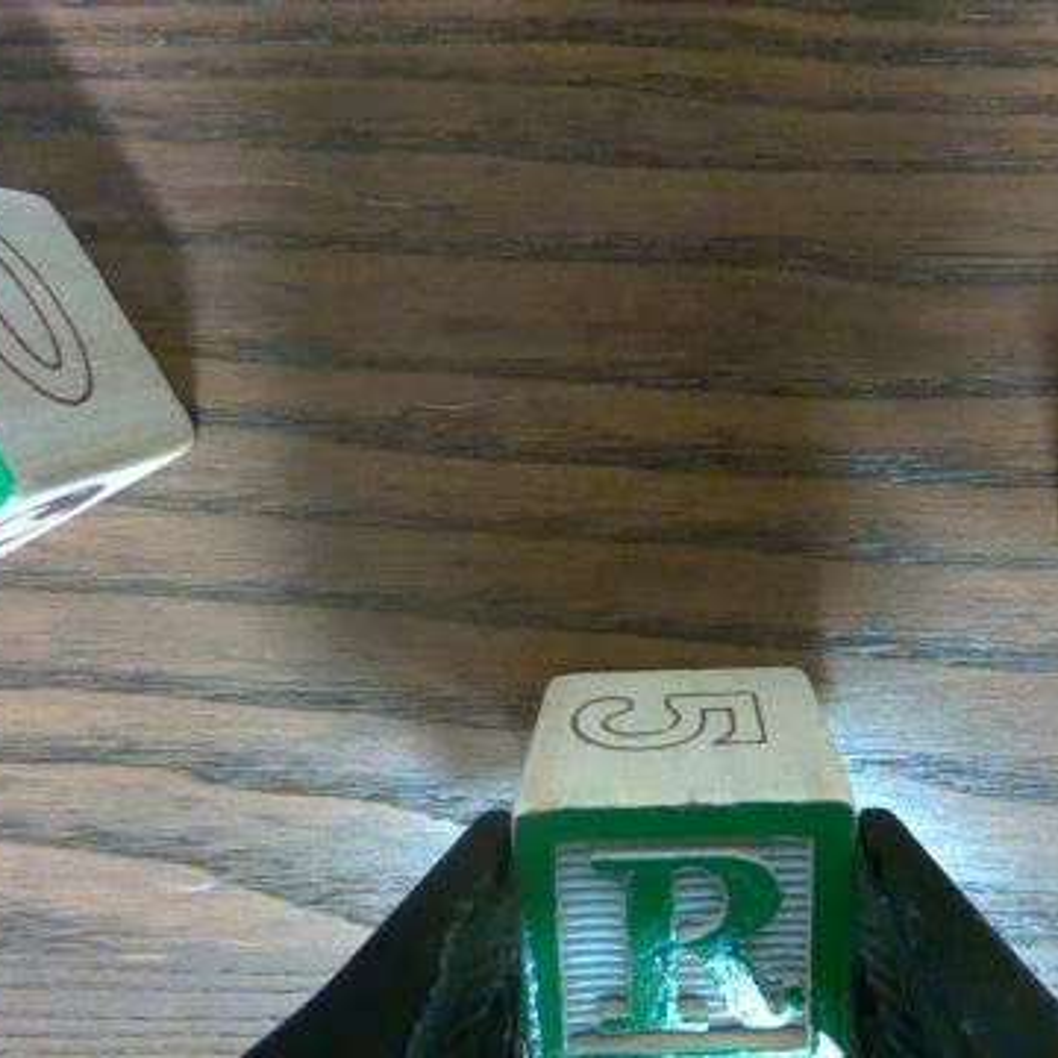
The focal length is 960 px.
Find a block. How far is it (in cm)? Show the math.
Position in the image: (683, 827)
Opposite edges: (518, 862), (850, 862)
Span in the image = 850 − 518 = 332 px
Physical span ≈ 2.9 cm
Distance from the camera = focal length × physical span ÷ span in the image = 960 × 2.9 ÷ 332 = 8.4 cm
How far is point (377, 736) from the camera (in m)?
0.113
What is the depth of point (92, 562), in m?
0.108
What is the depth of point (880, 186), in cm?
9.9
